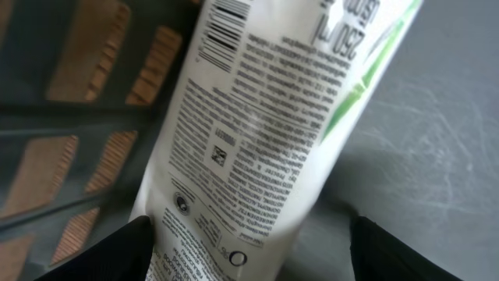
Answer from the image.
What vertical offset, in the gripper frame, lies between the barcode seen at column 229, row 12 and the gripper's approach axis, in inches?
up by 2.9 inches
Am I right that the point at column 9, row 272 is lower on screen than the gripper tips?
yes
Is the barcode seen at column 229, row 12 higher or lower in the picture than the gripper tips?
higher
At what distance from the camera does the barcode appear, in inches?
2.5 inches
